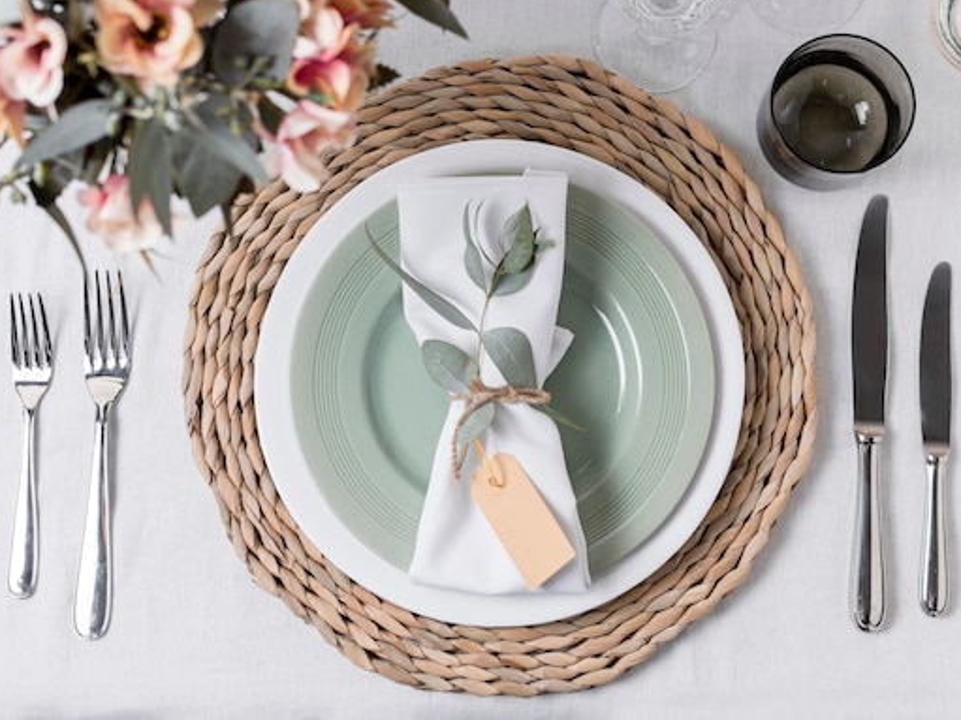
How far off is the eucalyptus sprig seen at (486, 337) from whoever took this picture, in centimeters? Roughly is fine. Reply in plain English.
The z-distance from the camera to the eucalyptus sprig seen at (486, 337) is 91 centimeters.
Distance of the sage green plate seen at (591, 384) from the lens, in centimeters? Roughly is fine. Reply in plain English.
The sage green plate seen at (591, 384) sits 96 centimeters from the camera.
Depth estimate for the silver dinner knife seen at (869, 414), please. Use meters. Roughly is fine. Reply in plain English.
The silver dinner knife seen at (869, 414) appears at a camera distance of 0.97 meters.
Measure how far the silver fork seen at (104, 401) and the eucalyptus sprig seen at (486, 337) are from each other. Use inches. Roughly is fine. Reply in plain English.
The silver fork seen at (104, 401) and the eucalyptus sprig seen at (486, 337) sit about 9 inches from each other.
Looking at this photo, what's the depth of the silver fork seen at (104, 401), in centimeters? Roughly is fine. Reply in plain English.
From the lens, the silver fork seen at (104, 401) is about 98 centimeters away.
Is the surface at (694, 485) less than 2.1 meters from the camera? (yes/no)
yes
